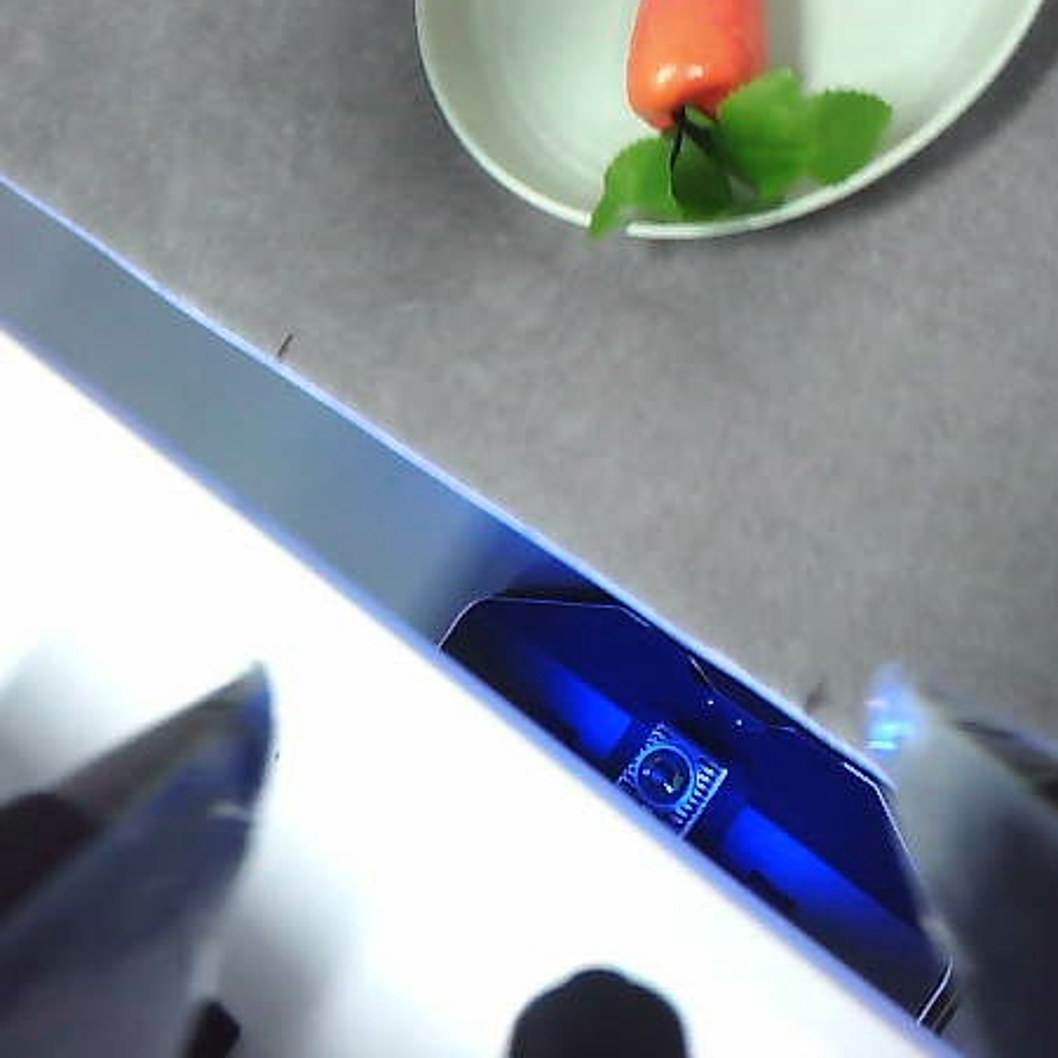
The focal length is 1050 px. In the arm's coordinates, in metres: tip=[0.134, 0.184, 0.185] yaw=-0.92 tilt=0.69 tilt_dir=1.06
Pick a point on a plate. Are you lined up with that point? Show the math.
Plate: at (904, 15)
Where the gripper would land if it went straight down: (771, 738)
Gap right in the image ~ 0.050 m
Gap up in the image ~ 0.216 m
Image right, in the arm's axes = (cos(yaw), sin(yaw)) = (cos(-0.92), sin(-0.92)) = (0.606, -0.796)
Image up, in the arm's axes = (-sin(yaw), cos(yaw)) = (0.796, 0.606)
Move = gap right * image right + gap up * image up = 0.050 * (0.606, -0.796) + 0.216 * (0.796, 0.606) = (0.202, 0.091) m
New position = tip + move = (0.134, 0.184) + (0.202, 0.091) = (0.336, 0.275) m
Distance to move = sqrt(0.202**2 + 0.091**2) = 0.222 m
Lined up (within 0.02 m)? 0.222 >= 0.02, so no
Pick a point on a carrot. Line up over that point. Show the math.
Carrot: at (700, 19)
Where the gripper would land if it went straight down: (771, 738)
Gap right in the image ~ -0.008 m
Gap up in the image ~ 0.203 m
Image right, in the arm's axes = (cos(yaw), sin(yaw)) = (cos(-0.92), sin(-0.92)) = (0.606, -0.796)
Image up, in the arm's axes = (-sin(yaw), cos(yaw)) = (0.796, 0.606)
Move = gap right * image right + gap up * image up = -0.008 * (0.606, -0.796) + 0.203 * (0.796, 0.606) = (0.157, 0.129) m
New position = tip + move = (0.134, 0.184) + (0.157, 0.129) = (0.291, 0.313) m
Distance to move = sqrt(0.157**2 + 0.129**2) = 0.203 m
Lined up before moving (within 0.02 m)? 0.203 >= 0.02, so no
